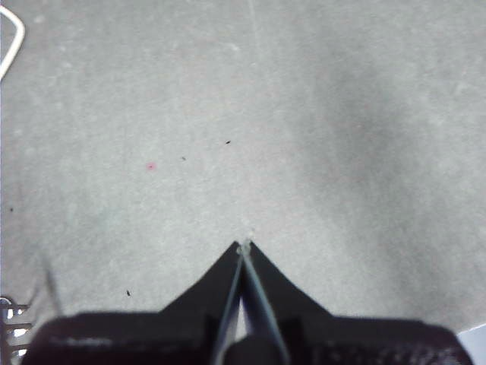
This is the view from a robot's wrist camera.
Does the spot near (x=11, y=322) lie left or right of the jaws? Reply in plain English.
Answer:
It's left for the spot near (x=11, y=322).
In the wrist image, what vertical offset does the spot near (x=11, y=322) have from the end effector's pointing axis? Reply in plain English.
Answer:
Roughly 17.6cm down.
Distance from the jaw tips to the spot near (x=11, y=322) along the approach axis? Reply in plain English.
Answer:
Something like 14.5cm.
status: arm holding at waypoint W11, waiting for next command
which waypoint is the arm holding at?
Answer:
The arm is holding at waypoint W11.
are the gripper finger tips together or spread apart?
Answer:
The finger tips are together.
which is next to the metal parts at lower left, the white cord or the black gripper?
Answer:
the black gripper
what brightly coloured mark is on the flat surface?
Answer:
a small red dot
